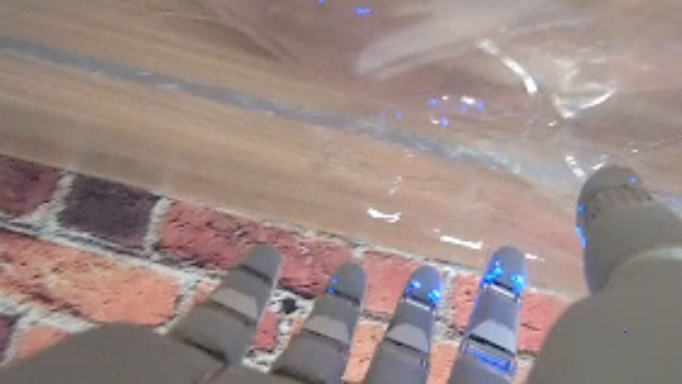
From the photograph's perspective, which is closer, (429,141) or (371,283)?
(429,141)

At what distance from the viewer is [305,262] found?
546mm

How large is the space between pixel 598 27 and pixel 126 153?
0.38m

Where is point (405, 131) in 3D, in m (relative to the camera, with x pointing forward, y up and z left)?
(0.288, 0.028, -0.036)

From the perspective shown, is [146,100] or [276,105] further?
[146,100]

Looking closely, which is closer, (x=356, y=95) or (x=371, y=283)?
(x=356, y=95)

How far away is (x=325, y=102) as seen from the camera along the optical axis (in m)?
0.28

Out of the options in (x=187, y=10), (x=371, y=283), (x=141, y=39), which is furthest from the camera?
(x=371, y=283)

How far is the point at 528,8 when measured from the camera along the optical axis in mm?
176

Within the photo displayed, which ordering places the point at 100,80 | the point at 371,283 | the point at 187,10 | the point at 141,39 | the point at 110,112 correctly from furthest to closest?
the point at 371,283, the point at 110,112, the point at 100,80, the point at 141,39, the point at 187,10

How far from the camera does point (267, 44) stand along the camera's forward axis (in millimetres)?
247

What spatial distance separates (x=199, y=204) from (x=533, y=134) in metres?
0.40

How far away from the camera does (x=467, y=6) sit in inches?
7.25

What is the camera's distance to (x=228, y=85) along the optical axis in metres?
0.30

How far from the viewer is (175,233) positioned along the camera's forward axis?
0.56m

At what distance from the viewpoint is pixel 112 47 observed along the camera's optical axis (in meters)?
0.30

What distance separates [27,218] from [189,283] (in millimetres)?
163

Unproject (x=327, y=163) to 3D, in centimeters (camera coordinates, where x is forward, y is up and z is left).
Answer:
(36.1, 1.6, 0.6)

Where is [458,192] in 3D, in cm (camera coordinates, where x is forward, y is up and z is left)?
(34.3, -0.1, -7.7)

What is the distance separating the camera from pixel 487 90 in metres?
0.22

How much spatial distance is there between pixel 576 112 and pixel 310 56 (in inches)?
4.48

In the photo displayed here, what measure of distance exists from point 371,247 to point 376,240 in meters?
0.02

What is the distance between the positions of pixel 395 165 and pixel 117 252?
0.34m
